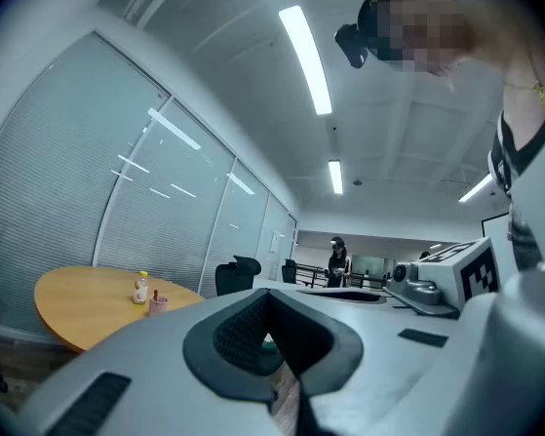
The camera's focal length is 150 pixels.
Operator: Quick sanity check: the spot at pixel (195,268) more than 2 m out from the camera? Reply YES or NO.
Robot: NO
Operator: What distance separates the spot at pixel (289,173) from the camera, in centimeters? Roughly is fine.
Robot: around 368 cm
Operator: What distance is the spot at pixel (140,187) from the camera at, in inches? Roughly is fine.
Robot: around 39 in
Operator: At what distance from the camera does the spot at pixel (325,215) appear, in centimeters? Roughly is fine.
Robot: around 435 cm
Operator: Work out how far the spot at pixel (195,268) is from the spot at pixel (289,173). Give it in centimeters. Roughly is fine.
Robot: around 307 cm
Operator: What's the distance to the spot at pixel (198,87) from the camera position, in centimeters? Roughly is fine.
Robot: around 129 cm
